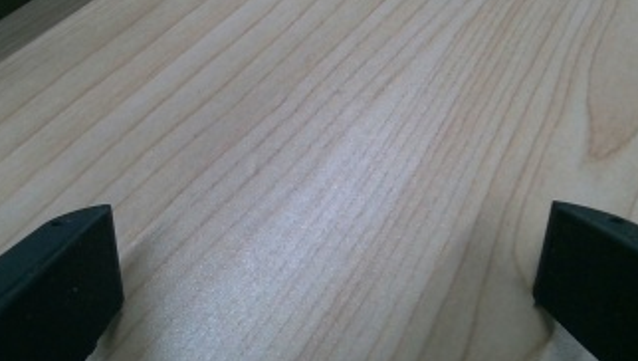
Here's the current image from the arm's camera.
camera-to-pixel (425, 64) distance - 5.0 inches
depth of pixel (300, 256) - 3.8 inches
distance from camera to pixel (617, 12) - 5.5 inches
pixel (137, 123) z distance from camera - 4.4 inches
camera depth of pixel (181, 308) - 3.5 inches
